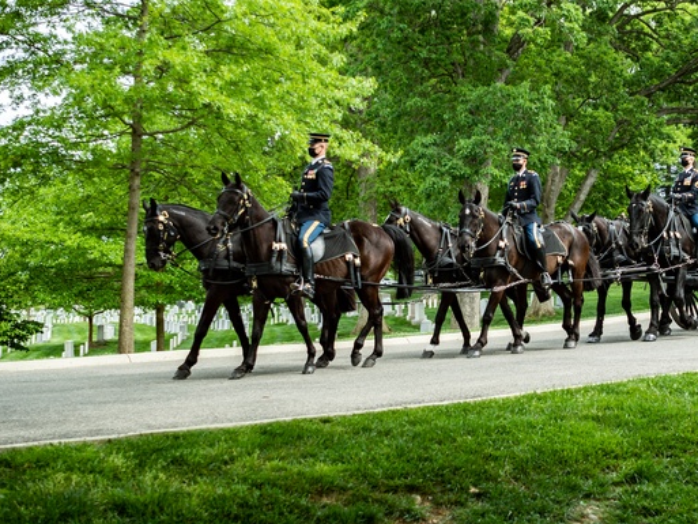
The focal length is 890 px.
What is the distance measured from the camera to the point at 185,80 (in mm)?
15194

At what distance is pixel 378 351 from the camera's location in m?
13.0

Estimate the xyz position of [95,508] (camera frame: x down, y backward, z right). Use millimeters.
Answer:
(1407, -5531, -1429)

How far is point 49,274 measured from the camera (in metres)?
20.8

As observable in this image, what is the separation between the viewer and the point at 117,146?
16985 millimetres

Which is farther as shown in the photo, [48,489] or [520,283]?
[520,283]

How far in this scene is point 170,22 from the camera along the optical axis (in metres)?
15.6

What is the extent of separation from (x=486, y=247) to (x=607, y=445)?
22.2 feet

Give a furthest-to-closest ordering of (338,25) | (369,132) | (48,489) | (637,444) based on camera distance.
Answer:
(369,132)
(338,25)
(637,444)
(48,489)

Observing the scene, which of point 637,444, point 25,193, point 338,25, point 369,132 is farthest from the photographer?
point 369,132

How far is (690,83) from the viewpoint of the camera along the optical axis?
23.2m

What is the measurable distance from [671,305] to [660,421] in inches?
397

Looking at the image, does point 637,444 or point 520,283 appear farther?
point 520,283

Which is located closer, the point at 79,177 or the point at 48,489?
the point at 48,489

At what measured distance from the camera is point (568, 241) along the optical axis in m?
14.6

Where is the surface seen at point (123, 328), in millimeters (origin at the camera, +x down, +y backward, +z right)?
(1143, -16636, -3922)

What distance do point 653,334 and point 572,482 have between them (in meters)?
9.93

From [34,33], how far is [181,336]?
2124 cm

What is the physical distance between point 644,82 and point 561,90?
3013mm

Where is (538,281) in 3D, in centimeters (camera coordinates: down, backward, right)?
(32, -1428, 309)

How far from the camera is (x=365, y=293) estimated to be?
12721 mm

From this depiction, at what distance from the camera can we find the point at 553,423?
24.4ft

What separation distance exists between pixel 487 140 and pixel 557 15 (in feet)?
10.6
